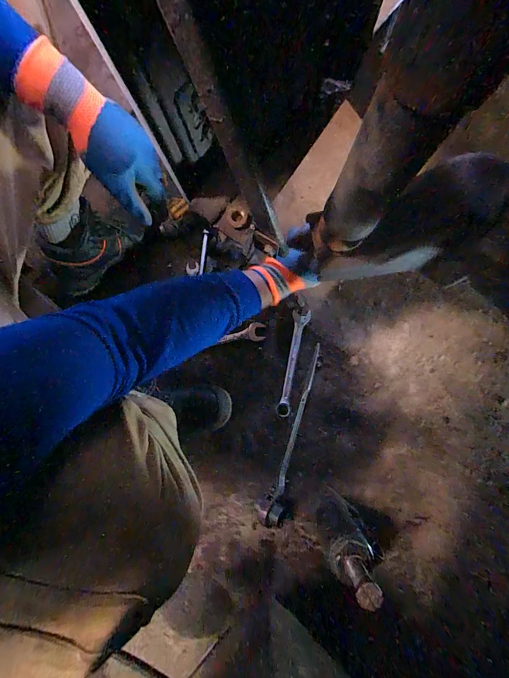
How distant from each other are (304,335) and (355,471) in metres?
0.30

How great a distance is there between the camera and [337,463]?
0.61 meters

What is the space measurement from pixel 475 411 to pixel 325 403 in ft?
1.02

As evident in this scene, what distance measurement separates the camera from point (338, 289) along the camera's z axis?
656 mm

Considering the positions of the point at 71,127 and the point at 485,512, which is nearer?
the point at 71,127

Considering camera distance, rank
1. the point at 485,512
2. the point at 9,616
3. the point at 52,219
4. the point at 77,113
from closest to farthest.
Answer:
the point at 9,616 → the point at 77,113 → the point at 52,219 → the point at 485,512

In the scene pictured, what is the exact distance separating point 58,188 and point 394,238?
20.62 inches

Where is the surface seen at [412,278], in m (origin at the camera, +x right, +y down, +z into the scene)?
(0.345, -0.133, 0.642)

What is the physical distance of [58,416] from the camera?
0.835 feet

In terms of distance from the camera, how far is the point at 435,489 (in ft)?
1.95

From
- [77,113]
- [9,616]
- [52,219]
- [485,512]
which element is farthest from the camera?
[485,512]

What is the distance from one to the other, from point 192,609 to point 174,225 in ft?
2.53

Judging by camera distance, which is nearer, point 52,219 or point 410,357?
point 52,219

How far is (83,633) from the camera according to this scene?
6.65 inches

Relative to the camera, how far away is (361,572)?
1.379ft

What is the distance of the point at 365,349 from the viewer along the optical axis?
645 millimetres

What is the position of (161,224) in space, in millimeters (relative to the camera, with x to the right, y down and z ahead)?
(-203, -252, 642)

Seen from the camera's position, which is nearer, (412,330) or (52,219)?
(52,219)

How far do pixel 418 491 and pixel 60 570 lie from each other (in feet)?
2.09

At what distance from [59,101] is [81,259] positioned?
1.036ft

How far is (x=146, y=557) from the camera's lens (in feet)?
0.66

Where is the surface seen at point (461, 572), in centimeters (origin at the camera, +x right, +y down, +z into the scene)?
(38.6, 43.5, 54.6)

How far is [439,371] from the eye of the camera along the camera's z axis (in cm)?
62.7
